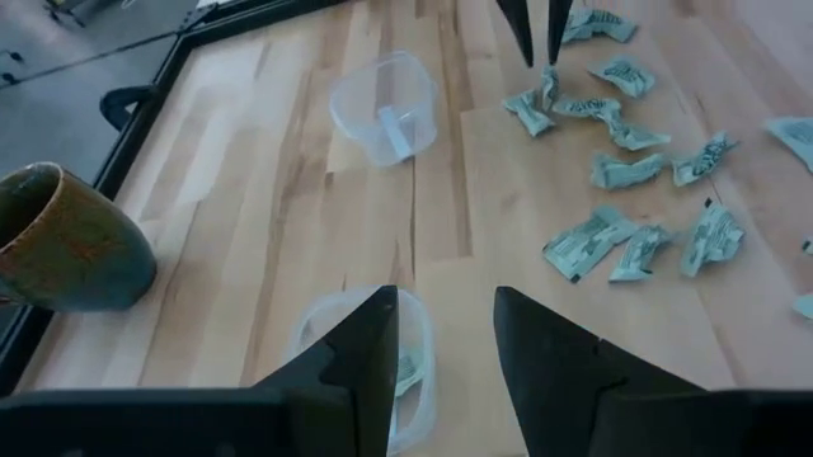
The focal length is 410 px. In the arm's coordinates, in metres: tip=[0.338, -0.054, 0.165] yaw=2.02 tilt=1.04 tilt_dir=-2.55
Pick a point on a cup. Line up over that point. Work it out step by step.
Cup: pixel (78, 260)
Spot straight below the gripper: (495, 437)
Gap right in the picture ≈ -0.283 m
Gap up in the picture ≈ 0.118 m
Picture right, in the arm's axes = (cos(yaw), sin(yaw)) = (cos(2.02), sin(2.02)) = (-0.434, 0.901)
Picture up, in the arm's axes = (-sin(yaw), cos(yaw)) = (-0.901, -0.434)
Move = gap right × picture right + gap up × picture up = -0.283 × (-0.434, 0.901) + 0.118 × (-0.901, -0.434) = (0.017, -0.306) m
Target = tip + move = (0.338, -0.054) + (0.017, -0.306) = (0.355, -0.360) m
Distance to move = √(0.017² + (-0.306)²) = 0.306 m
Already lined up (within 0.02 m)? 0.306 ≥ 0.02, so no
